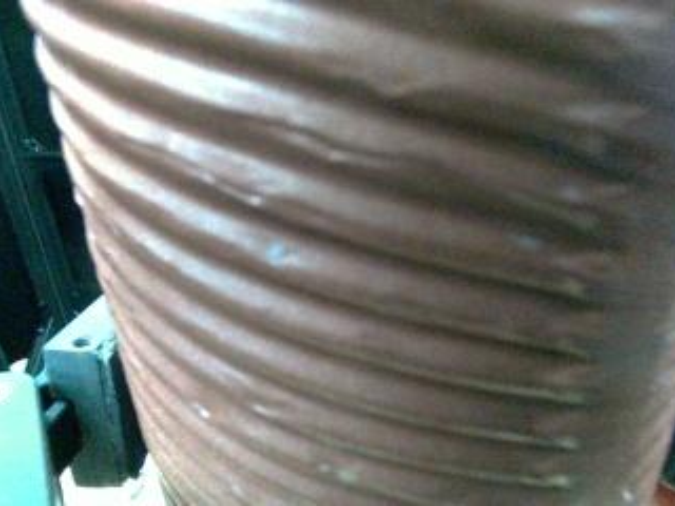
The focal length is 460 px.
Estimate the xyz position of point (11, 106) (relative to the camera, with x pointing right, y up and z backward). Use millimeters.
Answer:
(-817, 368, -1145)

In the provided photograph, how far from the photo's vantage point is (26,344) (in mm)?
1326

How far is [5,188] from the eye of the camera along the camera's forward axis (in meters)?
1.200

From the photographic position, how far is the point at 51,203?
4.181 feet

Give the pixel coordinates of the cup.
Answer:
(401, 254)

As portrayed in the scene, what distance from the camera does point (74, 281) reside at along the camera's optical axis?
137.4 centimetres

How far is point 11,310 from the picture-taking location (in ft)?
4.149

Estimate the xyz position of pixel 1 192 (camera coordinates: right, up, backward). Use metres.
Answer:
(-0.890, 0.159, -1.209)

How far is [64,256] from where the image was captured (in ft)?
4.385

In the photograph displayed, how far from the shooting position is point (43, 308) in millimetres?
1357

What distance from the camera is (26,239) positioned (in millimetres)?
1258
